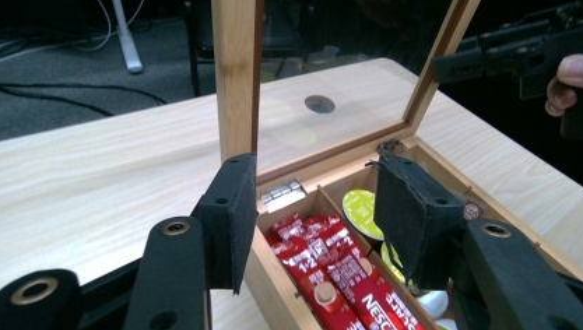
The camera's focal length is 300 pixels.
In terms of distance to the camera, between the capsule at <362, 209> and the sachets at <337, 274> the larger belongs to the capsule.
The direct distance between the sachets at <337, 274> and the capsule at <362, 209> works out to 7 cm.
The range from the camera to the spot at pixel <249, 81> is 16 cm.
From the lens, the spot at pixel <558, 241> is about 36 cm away.
